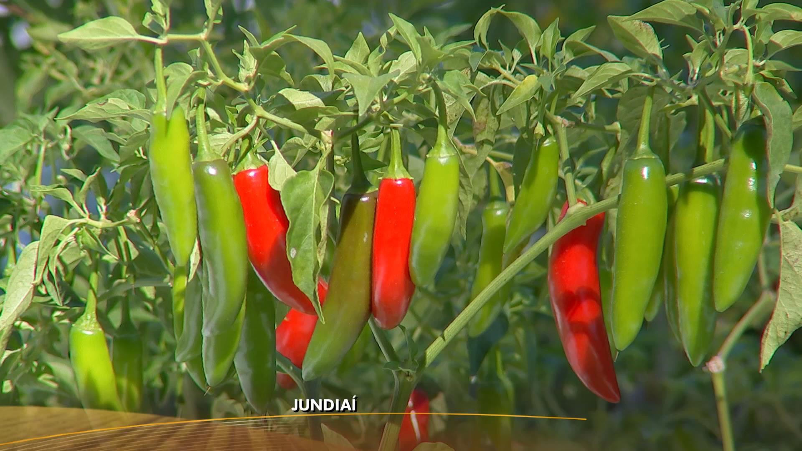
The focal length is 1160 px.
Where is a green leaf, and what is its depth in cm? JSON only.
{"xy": [305, 225], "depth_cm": 41.1}
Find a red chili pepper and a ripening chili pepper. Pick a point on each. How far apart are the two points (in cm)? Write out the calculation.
Red chili pepper: at (582, 307), depth ≈ 47.4 cm
Ripening chili pepper: at (637, 236), depth ≈ 42.5 cm
Offset across the image ≈ 3.2 cm
Depth offset = 47.4 - 42.5 = 4.9 cm
Total distance = √(offset across the image² + depth offset²) = √(3.2² + 4.9²) = 5.9 cm
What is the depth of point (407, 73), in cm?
42.4
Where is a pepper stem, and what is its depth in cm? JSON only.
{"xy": [442, 124], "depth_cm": 42.9}
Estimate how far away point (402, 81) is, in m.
0.43
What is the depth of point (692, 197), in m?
0.43
